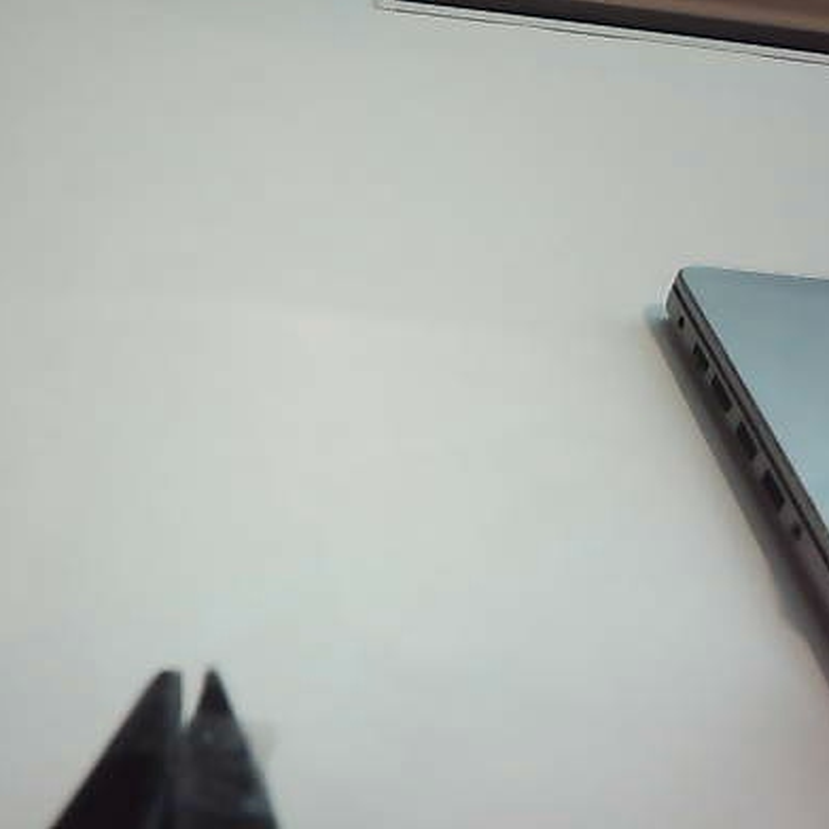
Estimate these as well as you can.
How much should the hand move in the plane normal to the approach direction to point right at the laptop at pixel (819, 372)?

19 centimeters to the right; 9 centimeters down

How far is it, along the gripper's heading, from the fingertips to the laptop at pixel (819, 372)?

21 centimeters

